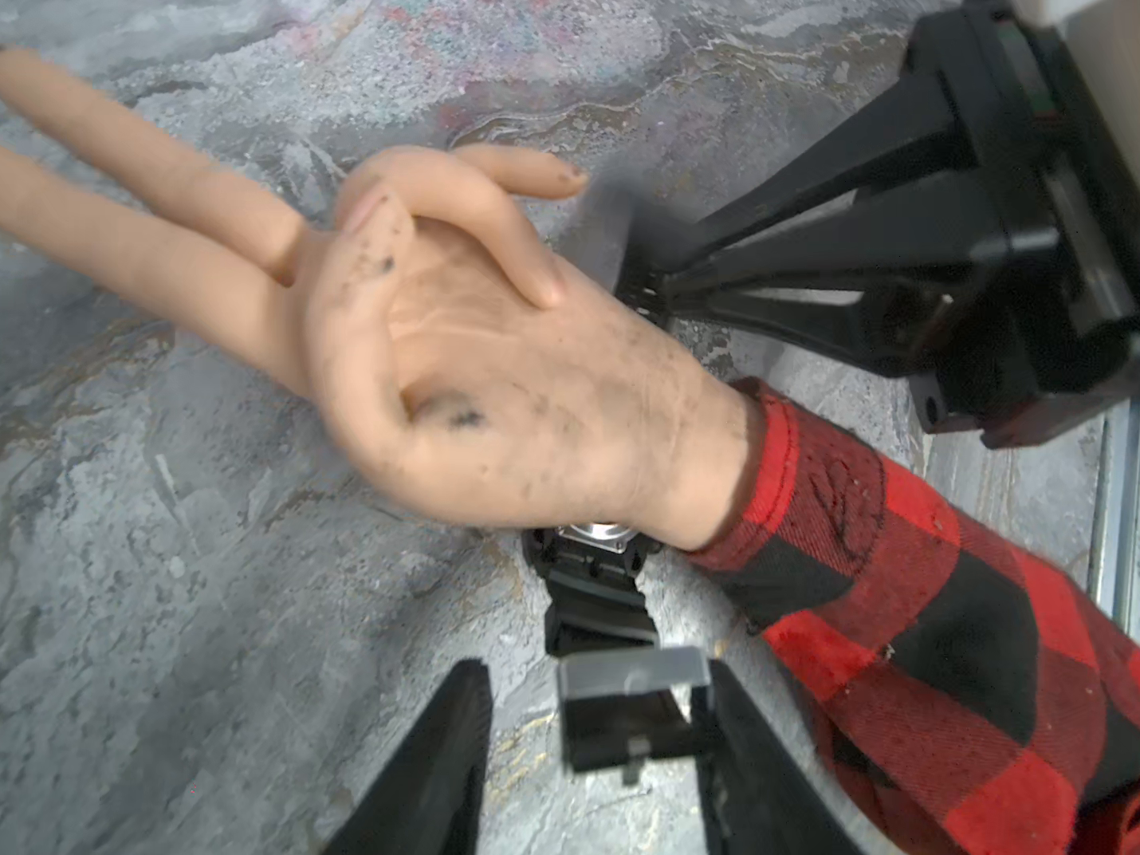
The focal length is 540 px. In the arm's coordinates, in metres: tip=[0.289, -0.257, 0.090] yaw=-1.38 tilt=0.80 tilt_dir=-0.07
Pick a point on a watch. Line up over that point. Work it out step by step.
Watch: at (595, 565)
Spot straight below the gripper: (591, 693)
Gap right in the image ≈ 0.011 m
Gap up in the image ≈ 0.020 m
Image right, in the arm's axes = (cos(yaw), sin(yaw)) = (cos(-1.38), sin(-1.38)) = (0.190, -0.982)
Image up, in the arm's axes = (-sin(yaw), cos(yaw)) = (0.982, 0.190)
Move = gap right × image right + gap up × image up = 0.011 × (0.190, -0.982) + 0.020 × (0.982, 0.190) = (0.022, -0.007) m
Target = tip + move = (0.289, -0.257) + (0.022, -0.007) = (0.311, -0.264) m
Length of the move = √(0.022² + (-0.007)²) = 0.023 m
Already lined up (within 0.02 m)? 0.023 ≥ 0.02, so no
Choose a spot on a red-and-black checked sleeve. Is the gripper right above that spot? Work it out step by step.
Red-and-black checked sleeve: at (956, 598)
Spot straight below the gripper: (591, 693)
Gap right in the image ≈ 0.114 m
Gap up in the image ≈ 0.012 m
Image right, in the arm's axes = (cos(yaw), sin(yaw)) = (cos(-1.38), sin(-1.38)) = (0.190, -0.982)
Image up, in the arm's axes = (-sin(yaw), cos(yaw)) = (0.982, 0.190)
Move = gap right × image right + gap up × image up = 0.114 × (0.190, -0.982) + 0.012 × (0.982, 0.190) = (0.033, -0.110) m
Target = tip + move = (0.289, -0.257) + (0.033, -0.110) = (0.322, -0.367) m
Length of the move = √(0.033² + (-0.110)²) = 0.115 m
Lined up (within 0.02 m)? 0.115 ≥ 0.02, so no
